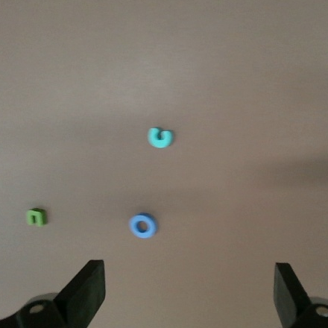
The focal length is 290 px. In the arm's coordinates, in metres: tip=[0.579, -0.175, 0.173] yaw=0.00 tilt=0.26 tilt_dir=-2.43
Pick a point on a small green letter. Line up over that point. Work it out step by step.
Small green letter: pixel (37, 217)
Going straight down, the gripper lands at: (229, 182)
Offset right in the image ≈ -0.268 m
Offset up in the image ≈ -0.063 m
Image right, in the arm's axes = (cos(yaw), sin(yaw)) = (cos(0.00), sin(0.00)) = (1.000, 0.000)
Image up, in the arm's axes = (-sin(yaw), cos(yaw)) = (0.000, 1.000)
Move = offset right · image right + offset up · image up = -0.268 · (1.000, 0.000) + (-0.063) · (0.000, 1.000) = (-0.268, -0.063) m
Goal = tip + move = (0.579, -0.175) + (-0.268, -0.063) = (0.311, -0.238) m
Length of the move = √((-0.268)² + (-0.063)²) = 0.275 m
Lined up before moving (within 0.02 m)? 0.275 ≥ 0.02, so no
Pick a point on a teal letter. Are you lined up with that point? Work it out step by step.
Teal letter: pixel (159, 138)
Going straight down, the gripper lands at: (229, 182)
Offset right in the image ≈ -0.080 m
Offset up in the image ≈ 0.050 m
Image right, in the arm's axes = (cos(yaw), sin(yaw)) = (cos(0.00), sin(0.00)) = (1.000, 0.000)
Image up, in the arm's axes = (-sin(yaw), cos(yaw)) = (0.000, 1.000)
Move = offset right · image right + offset up · image up = -0.080 · (1.000, 0.000) + 0.050 · (0.000, 1.000) = (-0.080, 0.050) m
Goal = tip + move = (0.579, -0.175) + (-0.080, 0.050) = (0.499, -0.125) m
Length of the move = √((-0.080)² + 0.050²) = 0.094 m
Lined up (within 0.02 m)? 0.094 ≥ 0.02, so no
